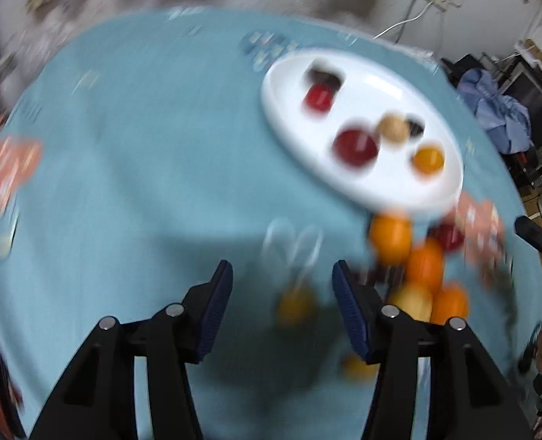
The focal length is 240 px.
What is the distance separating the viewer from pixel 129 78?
21.9 cm

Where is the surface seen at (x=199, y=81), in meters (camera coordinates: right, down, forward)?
(-0.085, -0.158, 0.233)

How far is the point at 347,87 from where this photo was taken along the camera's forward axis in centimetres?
27.3

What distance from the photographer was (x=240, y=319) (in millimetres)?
150

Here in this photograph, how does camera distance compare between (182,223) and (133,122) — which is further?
(133,122)

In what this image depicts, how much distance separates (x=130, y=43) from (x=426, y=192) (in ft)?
1.560

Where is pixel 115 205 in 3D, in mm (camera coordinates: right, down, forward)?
(-124, -10, 160)

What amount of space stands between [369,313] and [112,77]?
1.148 feet

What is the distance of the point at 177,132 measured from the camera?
7.88 inches

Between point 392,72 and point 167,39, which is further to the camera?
point 392,72

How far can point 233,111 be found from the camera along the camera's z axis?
0.222m

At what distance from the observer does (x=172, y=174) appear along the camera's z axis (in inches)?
7.20

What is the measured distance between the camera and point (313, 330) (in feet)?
0.507

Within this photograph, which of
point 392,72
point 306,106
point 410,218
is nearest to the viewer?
point 410,218

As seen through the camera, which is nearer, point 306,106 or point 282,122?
point 282,122

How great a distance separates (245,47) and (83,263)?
0.326m

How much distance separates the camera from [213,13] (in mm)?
332

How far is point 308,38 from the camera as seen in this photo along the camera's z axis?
32.3 cm

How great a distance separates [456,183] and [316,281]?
197 millimetres

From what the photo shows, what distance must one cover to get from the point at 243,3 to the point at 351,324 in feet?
3.402

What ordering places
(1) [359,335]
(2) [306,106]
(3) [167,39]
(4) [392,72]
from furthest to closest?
(4) [392,72]
(3) [167,39]
(2) [306,106]
(1) [359,335]

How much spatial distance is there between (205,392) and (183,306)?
0.311 ft

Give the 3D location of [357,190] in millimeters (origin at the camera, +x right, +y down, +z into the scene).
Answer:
(65, -22, 169)
